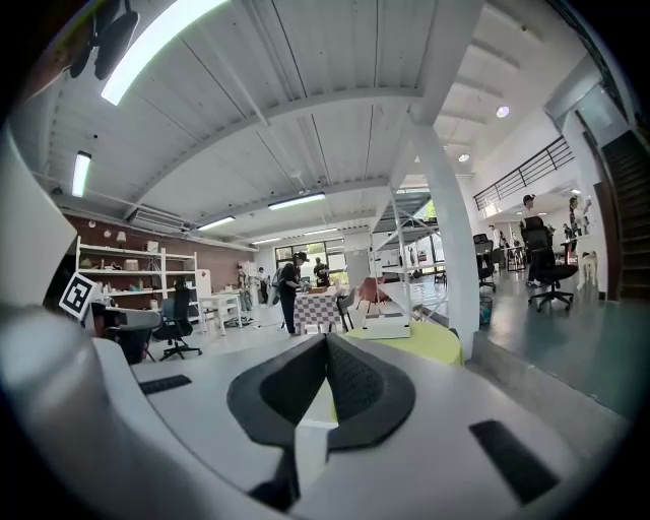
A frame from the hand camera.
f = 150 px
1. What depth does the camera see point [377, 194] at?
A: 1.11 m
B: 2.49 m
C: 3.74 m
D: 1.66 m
C: 3.74 m
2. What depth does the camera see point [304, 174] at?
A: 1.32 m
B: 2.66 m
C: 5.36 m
B: 2.66 m
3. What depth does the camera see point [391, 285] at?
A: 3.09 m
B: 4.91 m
A: 3.09 m
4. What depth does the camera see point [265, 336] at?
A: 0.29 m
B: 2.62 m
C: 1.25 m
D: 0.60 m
B: 2.62 m
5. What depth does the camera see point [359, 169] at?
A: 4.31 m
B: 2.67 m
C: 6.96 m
B: 2.67 m
